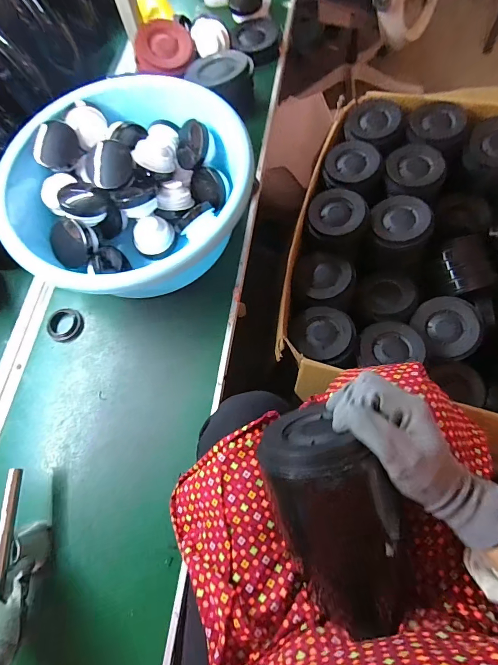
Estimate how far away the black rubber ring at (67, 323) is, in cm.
57.4
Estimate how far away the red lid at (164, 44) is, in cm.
72.8
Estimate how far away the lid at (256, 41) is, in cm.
75.9
